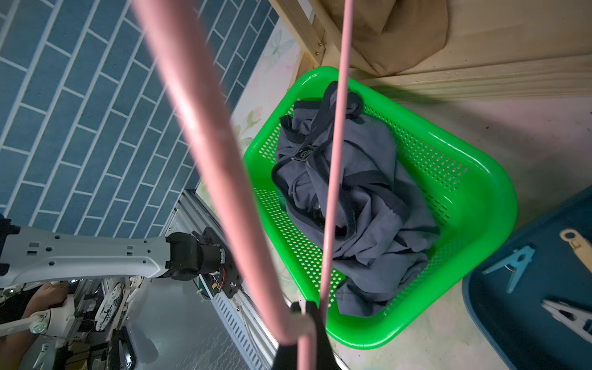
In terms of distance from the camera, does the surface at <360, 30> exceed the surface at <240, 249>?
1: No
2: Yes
2
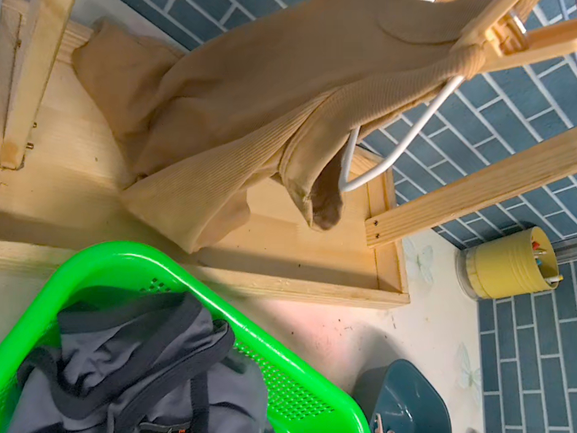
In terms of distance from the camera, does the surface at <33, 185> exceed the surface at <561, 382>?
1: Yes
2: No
2
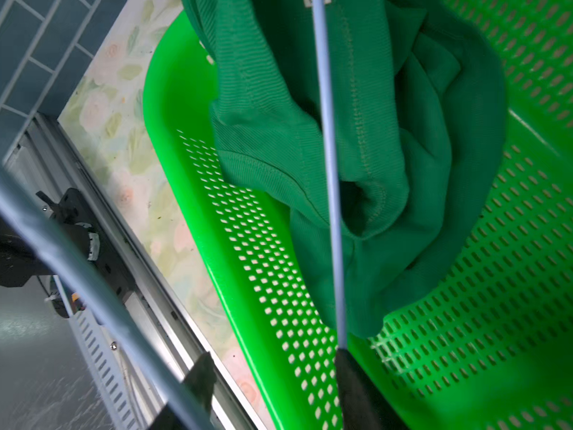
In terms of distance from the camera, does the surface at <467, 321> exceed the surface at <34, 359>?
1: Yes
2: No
2
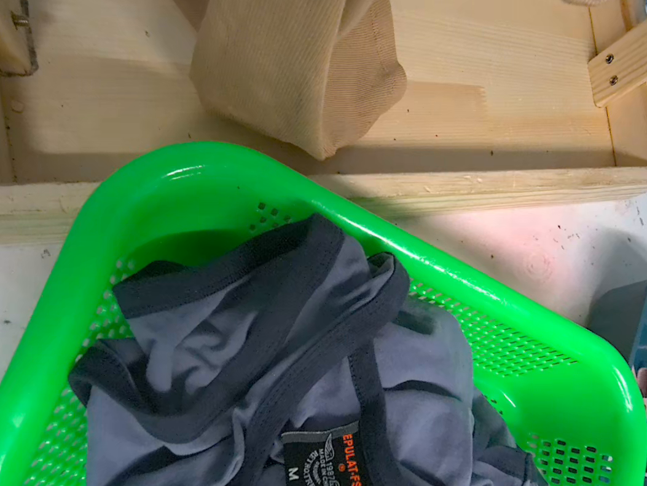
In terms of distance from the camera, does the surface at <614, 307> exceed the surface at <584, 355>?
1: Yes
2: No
1
